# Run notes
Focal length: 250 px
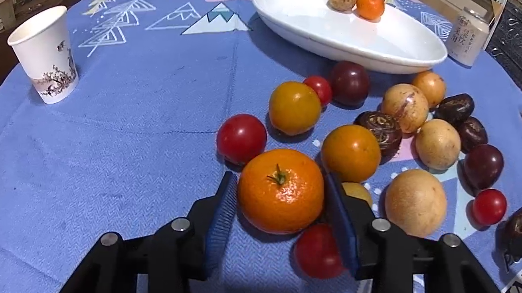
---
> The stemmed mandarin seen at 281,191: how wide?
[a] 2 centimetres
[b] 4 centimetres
b
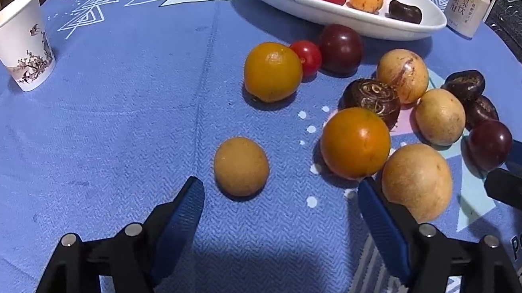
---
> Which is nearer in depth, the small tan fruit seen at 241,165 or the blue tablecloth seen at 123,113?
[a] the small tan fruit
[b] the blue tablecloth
a
